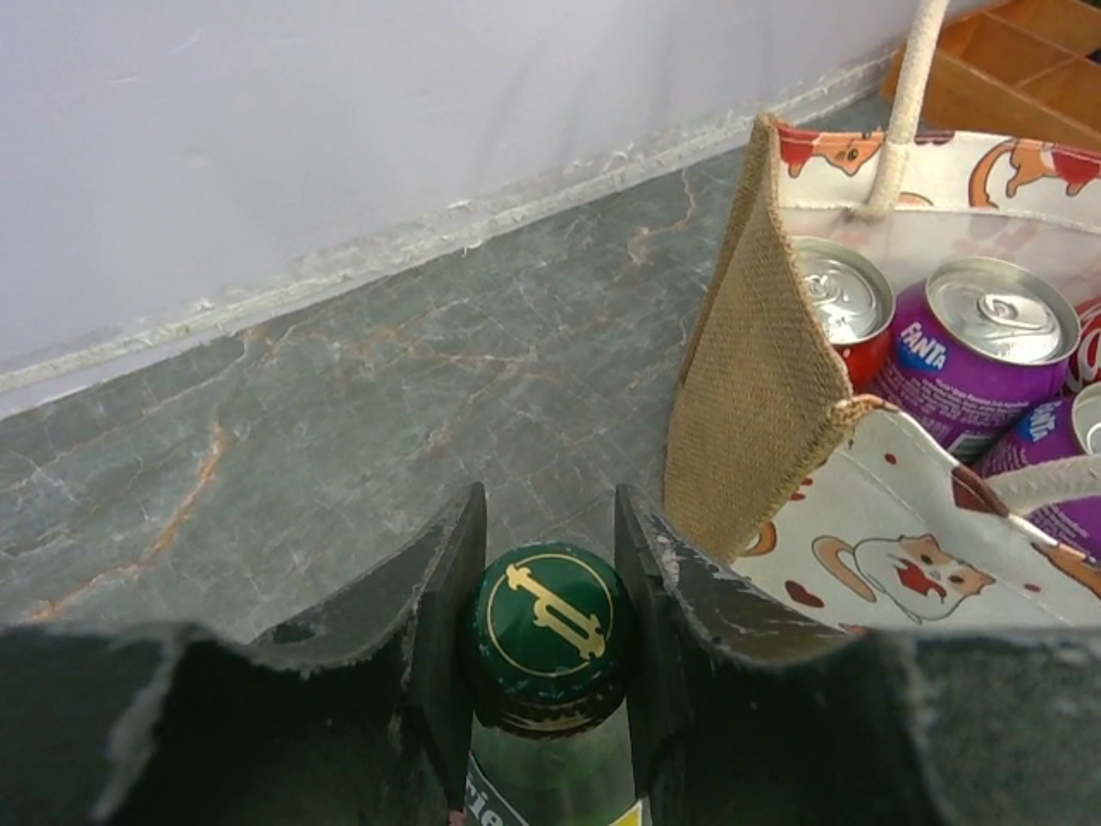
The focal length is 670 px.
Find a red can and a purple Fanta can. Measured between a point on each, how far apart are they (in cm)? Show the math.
Red can: pixel (850, 293), depth: about 24.2 cm
Purple Fanta can: pixel (984, 334), depth: about 23.1 cm
Difference in the image plane: about 4.5 cm
Depth difference = 24.2 - 23.1 = 1.1 cm
Straight-line distance = sqrt(difference in the image plane^2 + depth difference^2) = sqrt(4.5^2 + 1.1^2) = 4.6 cm
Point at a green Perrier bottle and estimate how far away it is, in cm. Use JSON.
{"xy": [547, 644], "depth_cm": 9.5}
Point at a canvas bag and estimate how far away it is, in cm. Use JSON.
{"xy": [754, 463], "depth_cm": 22.3}
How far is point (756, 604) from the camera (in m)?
0.084
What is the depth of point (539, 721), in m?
0.093
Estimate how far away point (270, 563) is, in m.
0.294
